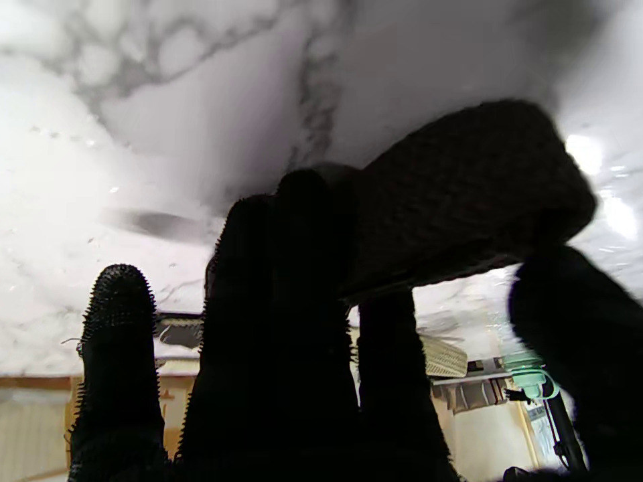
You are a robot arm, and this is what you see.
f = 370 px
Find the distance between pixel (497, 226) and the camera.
8.0 centimetres.
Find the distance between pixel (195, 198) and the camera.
12.4 centimetres.
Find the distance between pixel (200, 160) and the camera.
10.7 centimetres.
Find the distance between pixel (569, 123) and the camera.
11.6 centimetres.
